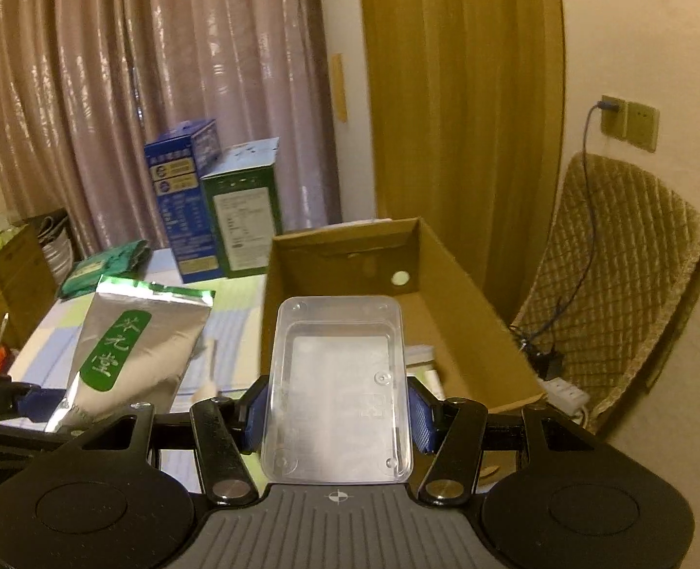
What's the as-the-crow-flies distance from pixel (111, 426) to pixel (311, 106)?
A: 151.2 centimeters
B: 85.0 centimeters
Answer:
A
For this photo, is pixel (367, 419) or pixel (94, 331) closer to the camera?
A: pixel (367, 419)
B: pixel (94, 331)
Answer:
A
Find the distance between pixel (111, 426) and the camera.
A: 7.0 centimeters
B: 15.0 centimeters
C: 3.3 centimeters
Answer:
A
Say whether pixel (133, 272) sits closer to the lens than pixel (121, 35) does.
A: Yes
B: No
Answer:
A
